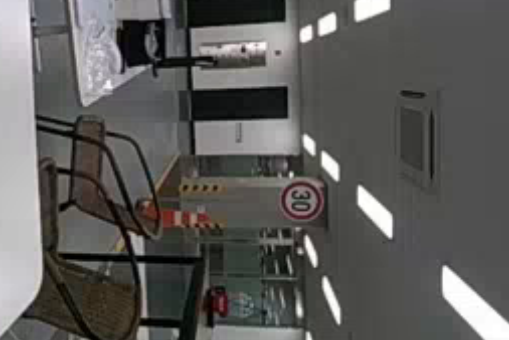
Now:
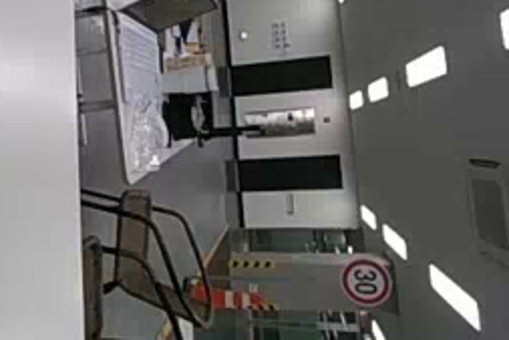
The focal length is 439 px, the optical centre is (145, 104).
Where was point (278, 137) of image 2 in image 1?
[230, 69]
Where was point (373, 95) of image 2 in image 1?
[322, 29]
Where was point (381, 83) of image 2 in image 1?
[330, 18]
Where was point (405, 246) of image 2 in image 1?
[338, 169]
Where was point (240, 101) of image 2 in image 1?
[196, 33]
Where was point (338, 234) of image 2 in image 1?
[282, 160]
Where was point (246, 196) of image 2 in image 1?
[198, 124]
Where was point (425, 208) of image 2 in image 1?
[359, 135]
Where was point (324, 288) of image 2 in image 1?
[265, 207]
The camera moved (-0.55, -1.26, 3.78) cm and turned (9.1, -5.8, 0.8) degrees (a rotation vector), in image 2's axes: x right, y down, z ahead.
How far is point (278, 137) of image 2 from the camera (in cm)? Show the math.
Match in image 1: (230, 69)
Lens distortion: small
Without the rotation = (230, 69) rotated by (-9.1, 5.8, -0.8) degrees = (277, 137)
Shift in x = 277 - 278 = -1 px, too small to triangulate
Depth: about 963.1 cm
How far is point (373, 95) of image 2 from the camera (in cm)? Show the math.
Match in image 1: (322, 29)
Lens distortion: small
Without the rotation = (322, 29) rotated by (-9.1, 5.8, -0.8) degrees = (372, 95)
Shift in x = 372 - 373 = -1 px, too small to triangulate
Depth: about 715.7 cm
